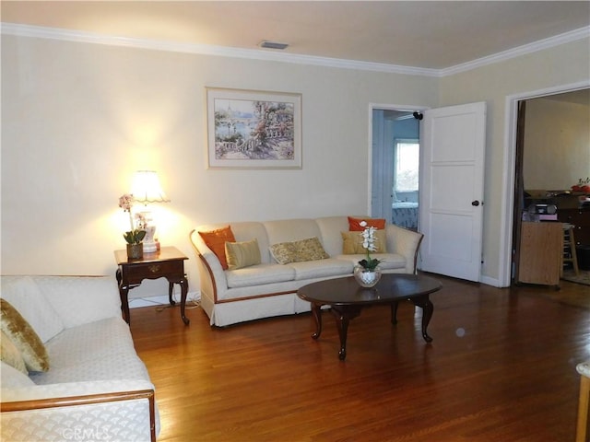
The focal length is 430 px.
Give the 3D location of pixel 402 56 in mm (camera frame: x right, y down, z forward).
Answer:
(1235, -1892, 4996)

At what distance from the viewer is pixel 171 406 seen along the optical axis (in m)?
2.51

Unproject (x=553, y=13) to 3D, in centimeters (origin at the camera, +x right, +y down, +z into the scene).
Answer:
(221, -178, 371)

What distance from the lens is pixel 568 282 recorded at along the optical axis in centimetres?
539

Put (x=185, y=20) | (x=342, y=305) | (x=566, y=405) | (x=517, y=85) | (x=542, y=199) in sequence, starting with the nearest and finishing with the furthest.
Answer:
1. (x=566, y=405)
2. (x=342, y=305)
3. (x=185, y=20)
4. (x=517, y=85)
5. (x=542, y=199)

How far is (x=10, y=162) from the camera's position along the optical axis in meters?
3.92

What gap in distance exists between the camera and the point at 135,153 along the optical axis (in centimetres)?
433

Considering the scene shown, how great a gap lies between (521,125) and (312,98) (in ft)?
8.10

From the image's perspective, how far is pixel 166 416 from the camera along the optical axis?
2.40m

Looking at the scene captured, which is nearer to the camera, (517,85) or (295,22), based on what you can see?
(295,22)

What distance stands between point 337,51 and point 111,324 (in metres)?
3.64

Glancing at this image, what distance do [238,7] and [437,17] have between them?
1697 mm

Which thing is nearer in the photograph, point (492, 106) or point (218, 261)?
point (218, 261)

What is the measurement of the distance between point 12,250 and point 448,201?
4.83 metres

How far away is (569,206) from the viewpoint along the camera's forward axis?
6402 millimetres

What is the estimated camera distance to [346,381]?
280 cm

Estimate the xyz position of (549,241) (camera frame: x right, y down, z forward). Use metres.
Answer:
(2.98, 0.24, 5.09)

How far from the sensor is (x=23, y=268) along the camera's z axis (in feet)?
13.3

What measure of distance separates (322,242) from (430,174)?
1931 millimetres

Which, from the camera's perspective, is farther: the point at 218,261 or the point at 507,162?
the point at 507,162

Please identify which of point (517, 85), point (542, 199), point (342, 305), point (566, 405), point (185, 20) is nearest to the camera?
point (566, 405)

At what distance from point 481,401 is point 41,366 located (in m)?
2.34

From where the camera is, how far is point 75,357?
7.02 feet
